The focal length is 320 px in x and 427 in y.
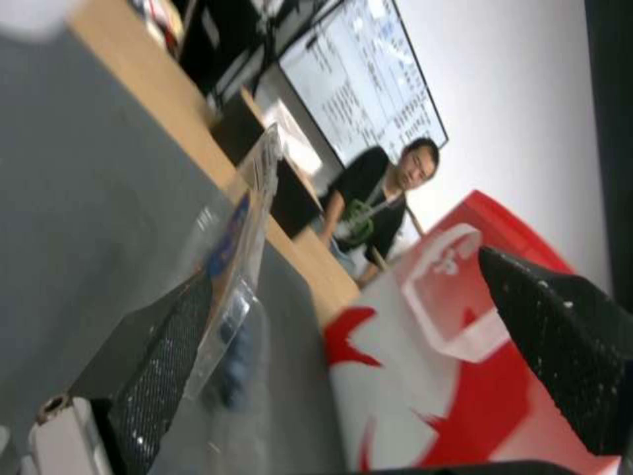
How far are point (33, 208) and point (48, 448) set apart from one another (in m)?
0.205

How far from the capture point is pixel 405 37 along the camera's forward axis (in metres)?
2.563

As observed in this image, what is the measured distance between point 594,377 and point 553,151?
12.380ft

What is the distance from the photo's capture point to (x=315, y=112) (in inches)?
107.27

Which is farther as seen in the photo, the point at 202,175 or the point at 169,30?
the point at 169,30

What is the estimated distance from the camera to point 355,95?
2706 millimetres

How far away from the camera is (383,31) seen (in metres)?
2.512

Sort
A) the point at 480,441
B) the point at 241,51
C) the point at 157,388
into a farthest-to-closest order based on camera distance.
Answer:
the point at 241,51 → the point at 480,441 → the point at 157,388

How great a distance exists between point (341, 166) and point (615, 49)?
96.91 inches

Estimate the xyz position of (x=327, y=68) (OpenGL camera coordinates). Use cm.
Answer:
(9.8, 103.5, -256.7)

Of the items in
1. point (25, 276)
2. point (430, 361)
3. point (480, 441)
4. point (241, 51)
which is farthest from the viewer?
point (241, 51)

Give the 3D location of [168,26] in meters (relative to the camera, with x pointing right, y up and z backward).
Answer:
(-0.456, 0.506, -0.999)

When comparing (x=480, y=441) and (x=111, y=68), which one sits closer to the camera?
(x=480, y=441)

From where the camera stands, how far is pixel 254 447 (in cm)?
27.7

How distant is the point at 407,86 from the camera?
8.976 ft

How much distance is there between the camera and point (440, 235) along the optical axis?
453mm

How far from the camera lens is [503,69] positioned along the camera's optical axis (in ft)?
8.987

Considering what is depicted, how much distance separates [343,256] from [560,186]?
2535mm

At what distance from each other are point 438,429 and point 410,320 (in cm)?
10.6

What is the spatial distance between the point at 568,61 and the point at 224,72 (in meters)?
2.873

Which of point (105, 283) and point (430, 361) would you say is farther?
point (430, 361)

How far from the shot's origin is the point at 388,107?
2789 mm

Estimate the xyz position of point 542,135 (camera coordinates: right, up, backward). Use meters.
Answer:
(2.117, 0.748, -2.983)
